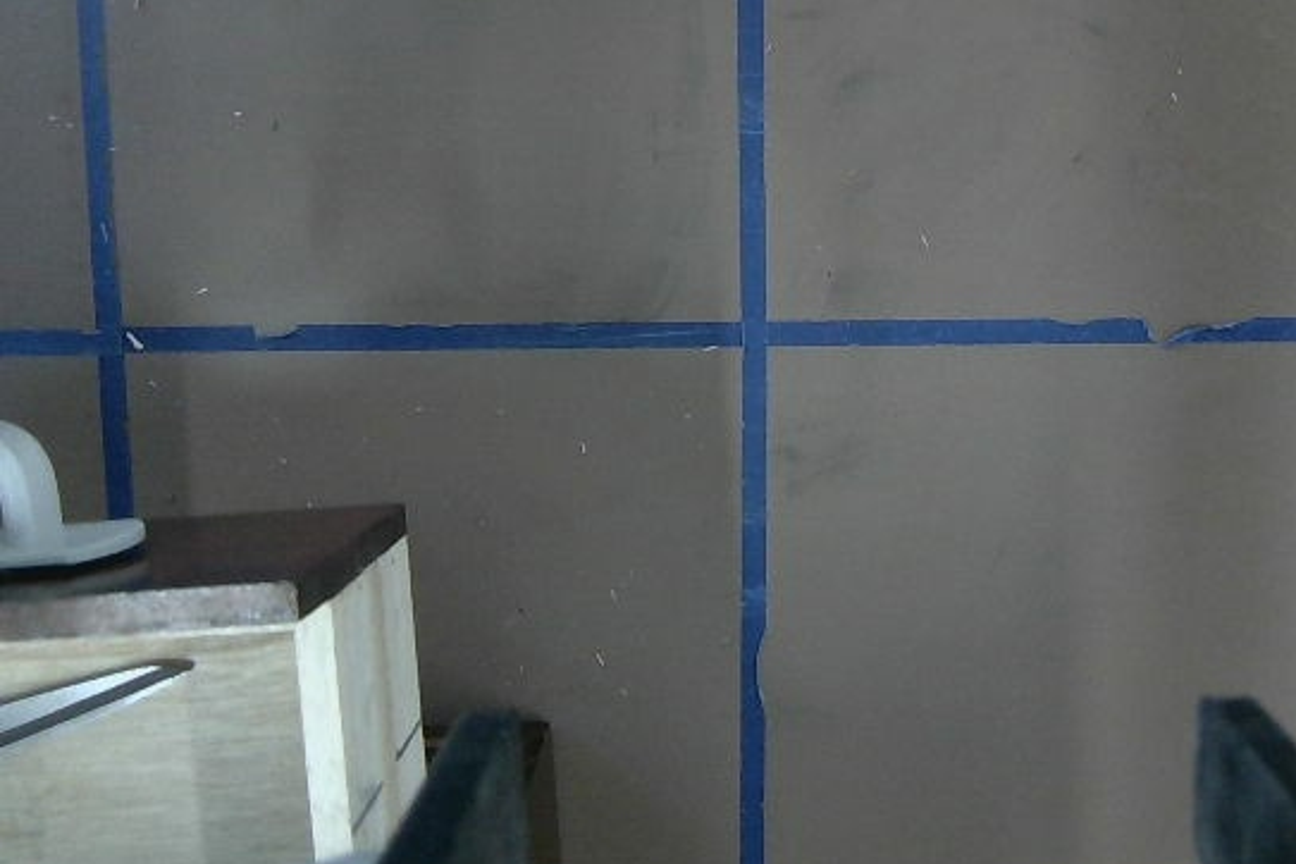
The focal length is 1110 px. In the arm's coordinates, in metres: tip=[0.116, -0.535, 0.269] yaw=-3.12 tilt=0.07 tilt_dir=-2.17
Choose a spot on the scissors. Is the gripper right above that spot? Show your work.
Scissors: at (34, 714)
Going straight down, the gripper lands at: (778, 441)
Offset right in the picture ≈ -0.208 m
Offset up in the picture ≈ -0.050 m
Picture right, in the arm's axes = (cos(yaw), sin(yaw)) = (cos(-3.12), sin(-3.12)) = (-1.000, -0.022)
Picture up, in the arm's axes = (-sin(yaw), cos(yaw)) = (0.022, -1.000)
Move = offset right × picture right + offset up × picture up = -0.208 × (-1.000, -0.022) + (-0.050) × (0.022, -1.000) = (0.207, 0.055) m
Goal = tip + move = (0.116, -0.535) + (0.207, 0.055) = (0.323, -0.480) m
Length of the move = √(0.207² + 0.055²) = 0.214 m
Lined up (within 0.02 m)? 0.214 ≥ 0.02, so no
